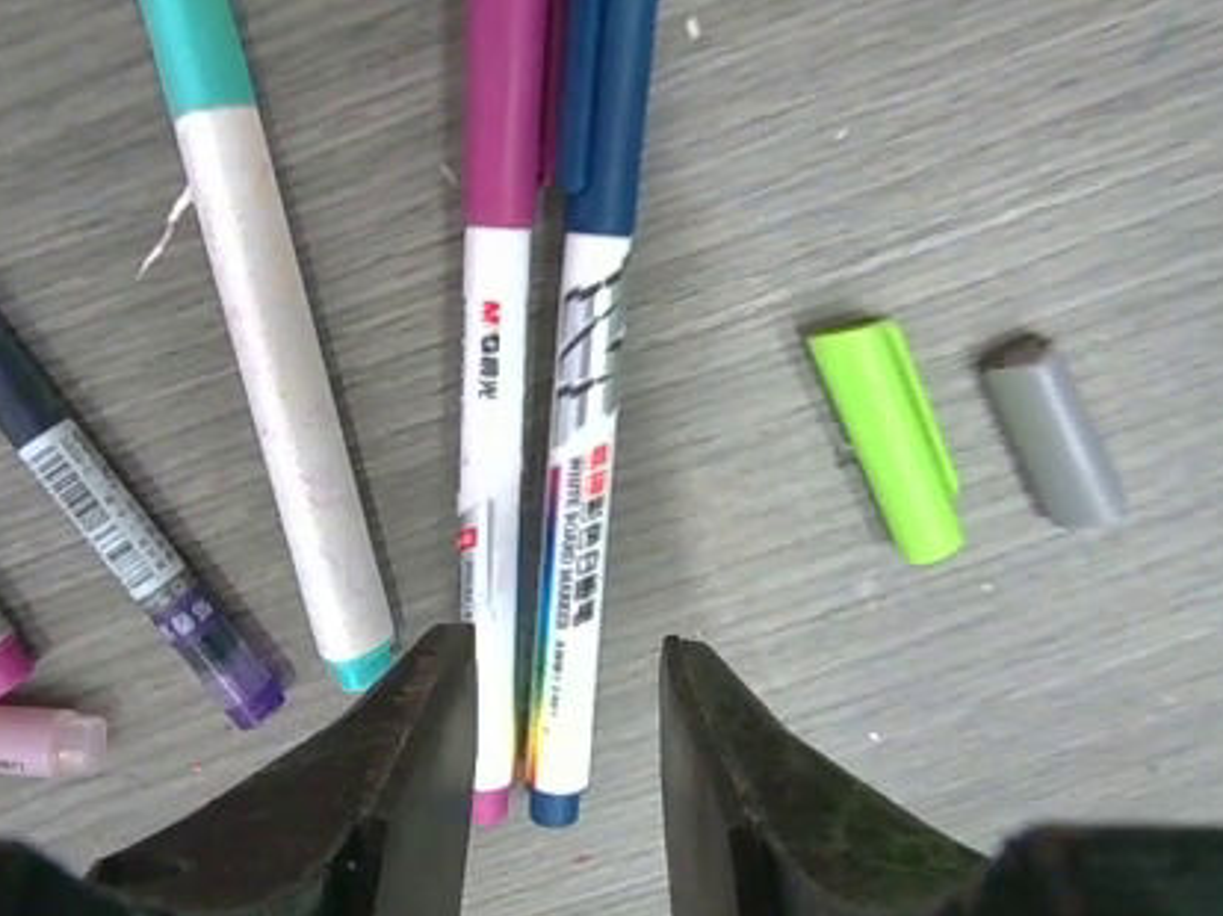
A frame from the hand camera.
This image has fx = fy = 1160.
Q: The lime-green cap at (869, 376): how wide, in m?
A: 0.013 metres
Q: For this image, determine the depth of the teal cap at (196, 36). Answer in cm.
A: 16.3 centimetres
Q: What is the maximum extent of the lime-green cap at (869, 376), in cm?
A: 4.0 centimetres
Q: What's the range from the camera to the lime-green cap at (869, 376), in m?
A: 0.178 metres
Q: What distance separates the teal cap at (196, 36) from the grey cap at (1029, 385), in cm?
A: 13.4 centimetres
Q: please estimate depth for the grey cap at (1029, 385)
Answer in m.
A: 0.180 metres
